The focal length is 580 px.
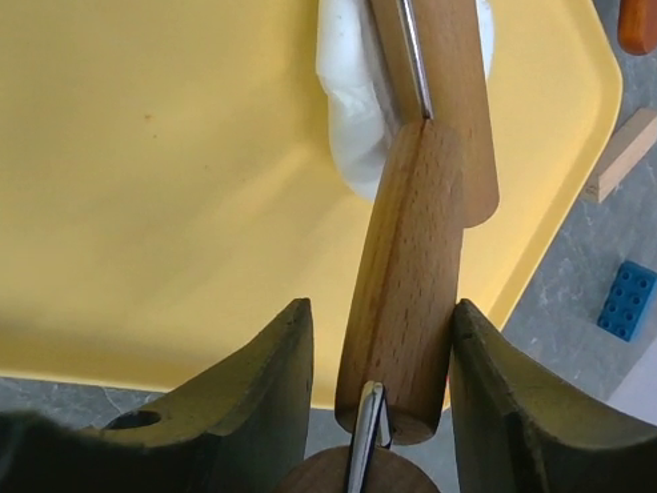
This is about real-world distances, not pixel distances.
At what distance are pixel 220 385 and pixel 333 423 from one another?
0.209 meters

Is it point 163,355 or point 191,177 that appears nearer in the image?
point 191,177

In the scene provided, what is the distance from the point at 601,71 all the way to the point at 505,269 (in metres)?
0.123

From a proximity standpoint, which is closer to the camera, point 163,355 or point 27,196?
point 27,196

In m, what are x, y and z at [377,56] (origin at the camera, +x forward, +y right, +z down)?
(0.173, 0.015, -0.057)

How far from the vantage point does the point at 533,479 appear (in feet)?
0.188

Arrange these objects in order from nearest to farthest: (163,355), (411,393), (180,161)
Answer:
1. (411,393)
2. (180,161)
3. (163,355)

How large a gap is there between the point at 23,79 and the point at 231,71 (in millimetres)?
55

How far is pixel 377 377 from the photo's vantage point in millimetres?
117

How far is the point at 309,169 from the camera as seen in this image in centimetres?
20.8

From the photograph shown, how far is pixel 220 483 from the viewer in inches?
2.47

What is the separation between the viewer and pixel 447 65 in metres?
0.168

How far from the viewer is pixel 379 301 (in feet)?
0.422

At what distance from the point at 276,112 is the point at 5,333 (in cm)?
10.0

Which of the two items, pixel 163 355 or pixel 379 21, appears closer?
pixel 379 21

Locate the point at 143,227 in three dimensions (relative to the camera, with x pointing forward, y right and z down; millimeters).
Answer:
(176, -54, -6)

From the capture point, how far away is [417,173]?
0.154 metres

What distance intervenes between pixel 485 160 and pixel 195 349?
12.1 cm

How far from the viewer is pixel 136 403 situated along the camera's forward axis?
8.09 inches

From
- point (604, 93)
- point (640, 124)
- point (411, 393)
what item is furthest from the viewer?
point (640, 124)

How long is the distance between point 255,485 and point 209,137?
122 millimetres

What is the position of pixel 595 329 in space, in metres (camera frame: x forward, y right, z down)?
(0.502, 0.243, 0.076)

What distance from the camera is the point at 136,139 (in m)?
0.164
